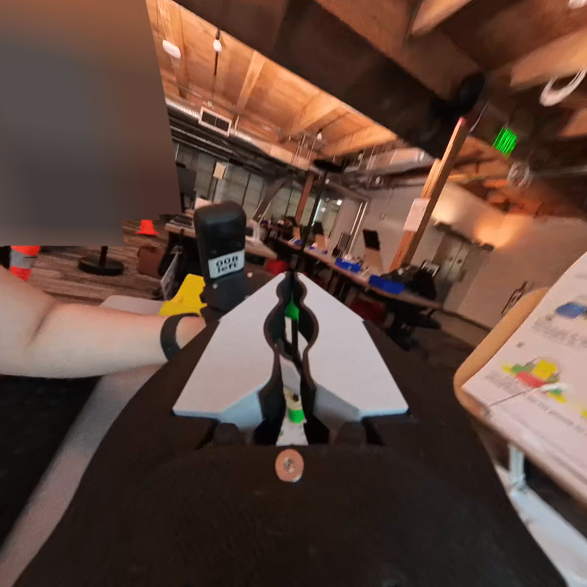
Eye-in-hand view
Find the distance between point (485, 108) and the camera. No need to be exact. 308 centimetres
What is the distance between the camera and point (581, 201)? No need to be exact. 432 centimetres
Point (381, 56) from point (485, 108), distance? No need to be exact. 158 centimetres
